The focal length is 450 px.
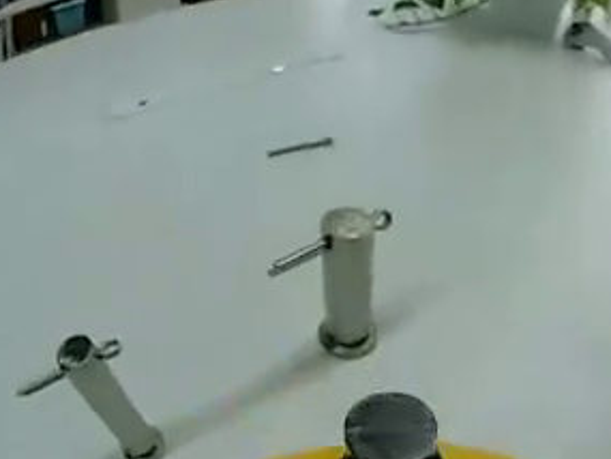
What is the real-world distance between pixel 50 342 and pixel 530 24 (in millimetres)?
855

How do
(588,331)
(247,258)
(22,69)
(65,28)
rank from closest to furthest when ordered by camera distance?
(588,331) → (247,258) → (22,69) → (65,28)

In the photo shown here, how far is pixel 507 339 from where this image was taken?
0.192 m

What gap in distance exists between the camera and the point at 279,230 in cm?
26.5

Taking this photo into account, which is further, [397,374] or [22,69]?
[22,69]

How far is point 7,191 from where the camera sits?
1.068 feet

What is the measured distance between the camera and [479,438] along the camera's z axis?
0.155 m

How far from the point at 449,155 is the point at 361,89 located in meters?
0.152

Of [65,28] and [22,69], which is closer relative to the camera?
[22,69]

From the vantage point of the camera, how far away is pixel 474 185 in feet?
0.972

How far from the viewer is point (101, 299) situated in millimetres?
227

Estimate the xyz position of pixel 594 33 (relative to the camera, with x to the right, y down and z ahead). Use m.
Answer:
(0.487, -0.355, 0.621)

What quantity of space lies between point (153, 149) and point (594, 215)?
342 mm

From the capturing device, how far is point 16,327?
0.692ft

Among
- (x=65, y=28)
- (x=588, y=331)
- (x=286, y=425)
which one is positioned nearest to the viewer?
(x=286, y=425)

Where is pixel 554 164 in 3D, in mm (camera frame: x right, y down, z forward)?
(197, -55, 323)

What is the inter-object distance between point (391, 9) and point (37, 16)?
14.683ft

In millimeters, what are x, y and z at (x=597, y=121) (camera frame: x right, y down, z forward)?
(303, -120, 400)

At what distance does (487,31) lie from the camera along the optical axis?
2.317 ft

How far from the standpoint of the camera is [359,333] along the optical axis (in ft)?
0.612

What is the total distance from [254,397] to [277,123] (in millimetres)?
259

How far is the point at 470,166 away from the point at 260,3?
0.769 meters

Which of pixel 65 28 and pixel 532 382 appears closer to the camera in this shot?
pixel 532 382
